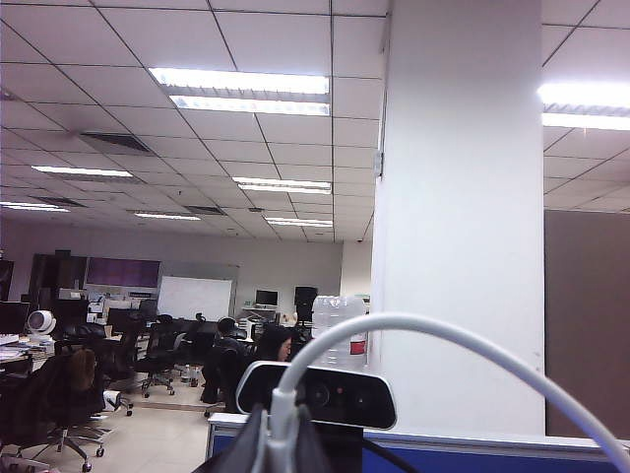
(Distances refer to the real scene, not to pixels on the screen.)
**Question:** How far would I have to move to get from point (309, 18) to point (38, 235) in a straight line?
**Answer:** 5.25 m.

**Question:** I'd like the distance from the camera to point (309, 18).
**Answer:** 2.27 m.

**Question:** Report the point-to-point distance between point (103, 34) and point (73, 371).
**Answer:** 2.06 m.

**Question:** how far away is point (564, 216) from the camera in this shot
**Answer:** 1.71 m.

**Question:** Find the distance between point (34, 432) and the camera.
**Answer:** 2.48 m.

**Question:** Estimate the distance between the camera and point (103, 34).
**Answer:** 2.46 m.

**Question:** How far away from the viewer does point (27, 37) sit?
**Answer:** 2.49 m.

